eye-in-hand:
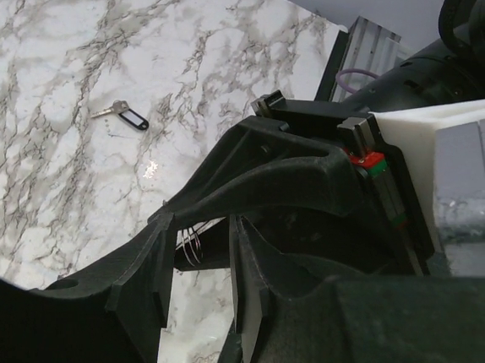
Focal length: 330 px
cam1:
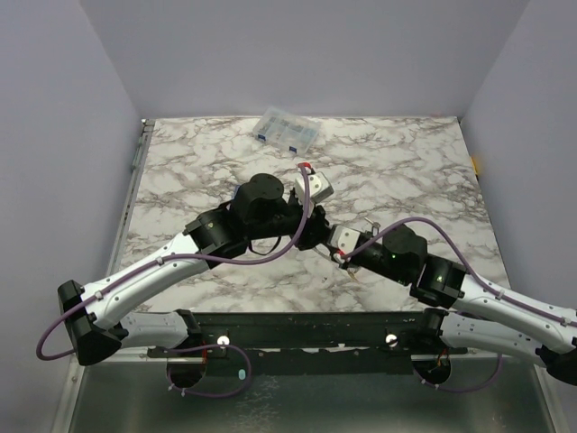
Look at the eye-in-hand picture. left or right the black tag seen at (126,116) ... left
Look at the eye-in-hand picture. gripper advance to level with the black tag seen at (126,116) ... 28.6 cm
